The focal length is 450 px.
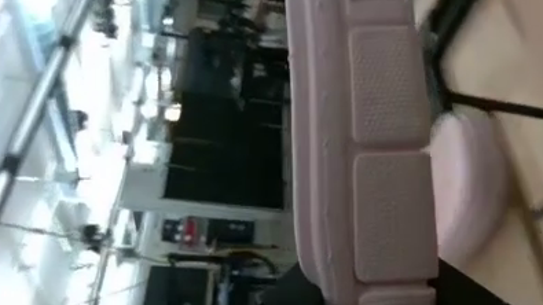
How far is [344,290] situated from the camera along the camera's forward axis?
7.7cm

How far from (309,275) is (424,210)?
0.96 inches

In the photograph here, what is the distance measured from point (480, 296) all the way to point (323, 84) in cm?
4.9

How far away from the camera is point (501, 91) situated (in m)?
0.505

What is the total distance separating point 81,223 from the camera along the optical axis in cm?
467.8

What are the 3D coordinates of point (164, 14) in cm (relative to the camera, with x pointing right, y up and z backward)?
(-107.8, 140.7, -485.7)

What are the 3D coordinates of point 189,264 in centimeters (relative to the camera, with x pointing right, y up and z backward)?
(-55.3, -76.7, -306.5)

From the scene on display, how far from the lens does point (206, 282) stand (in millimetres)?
3057

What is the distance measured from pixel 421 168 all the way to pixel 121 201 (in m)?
4.956

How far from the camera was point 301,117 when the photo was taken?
0.290 feet

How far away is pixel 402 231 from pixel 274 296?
26 millimetres

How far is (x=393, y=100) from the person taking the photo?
0.085m

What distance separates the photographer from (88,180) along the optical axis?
4754mm

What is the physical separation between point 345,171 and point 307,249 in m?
0.016

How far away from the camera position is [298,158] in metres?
0.087

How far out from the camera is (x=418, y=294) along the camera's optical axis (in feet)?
0.245

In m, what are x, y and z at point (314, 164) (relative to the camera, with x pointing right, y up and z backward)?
(0.008, -0.002, -0.085)
